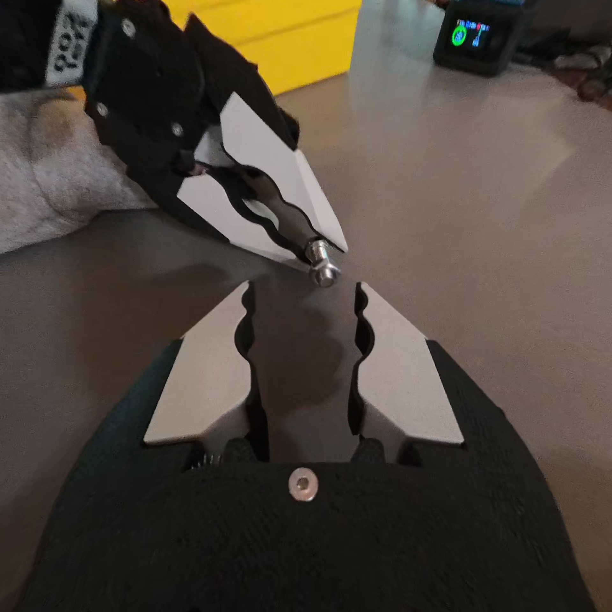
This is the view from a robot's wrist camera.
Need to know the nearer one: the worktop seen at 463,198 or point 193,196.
Point 193,196.
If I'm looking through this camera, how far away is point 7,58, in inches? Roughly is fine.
3 in.
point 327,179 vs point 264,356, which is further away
Point 327,179.
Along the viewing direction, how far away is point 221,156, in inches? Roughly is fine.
6 in.
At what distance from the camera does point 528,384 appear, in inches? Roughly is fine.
6 in.
